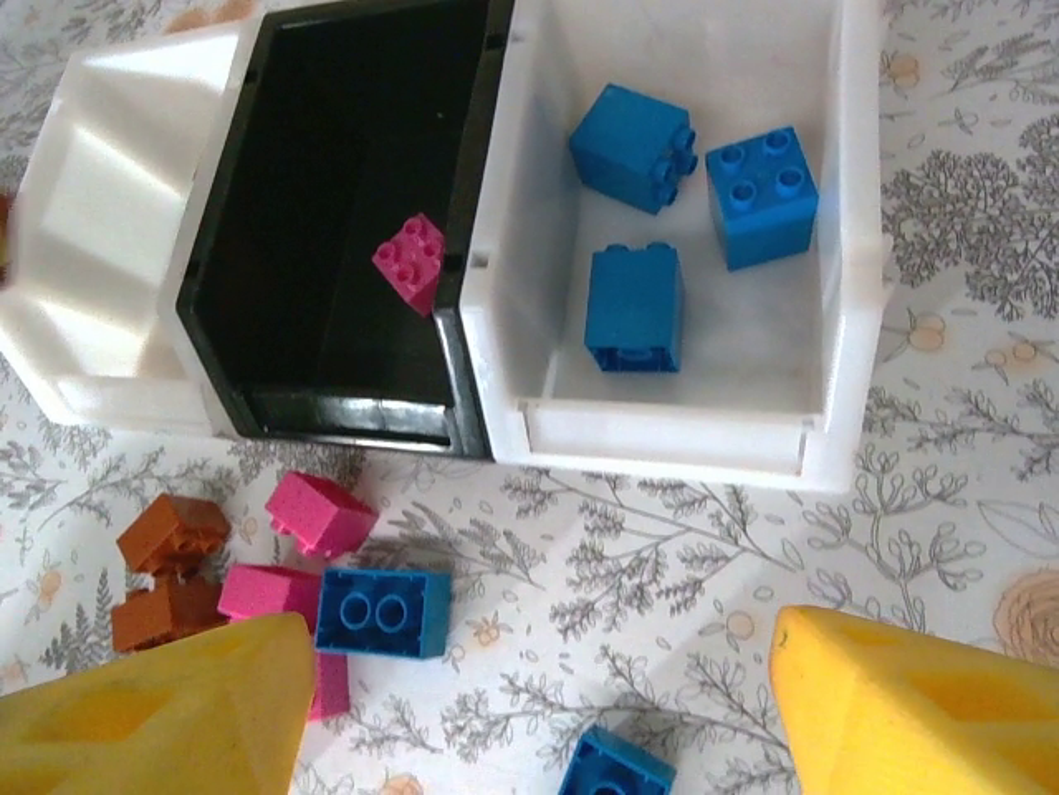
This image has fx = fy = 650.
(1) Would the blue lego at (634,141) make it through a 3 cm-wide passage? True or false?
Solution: false
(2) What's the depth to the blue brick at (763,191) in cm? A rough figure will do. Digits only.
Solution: 23
